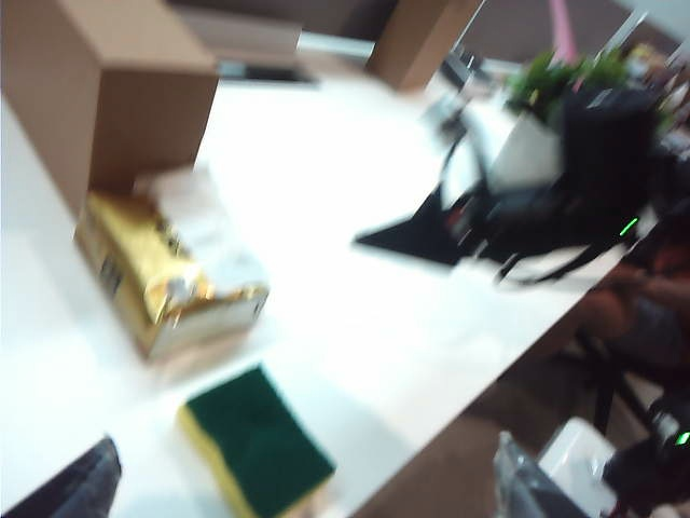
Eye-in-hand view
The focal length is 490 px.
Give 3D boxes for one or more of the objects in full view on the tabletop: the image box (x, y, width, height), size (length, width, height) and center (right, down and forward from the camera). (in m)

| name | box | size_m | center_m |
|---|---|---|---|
| gold tissue pack | [75, 191, 193, 166] | [0.134, 0.098, 0.063] | [-0.145, 0.008, 0.412] |

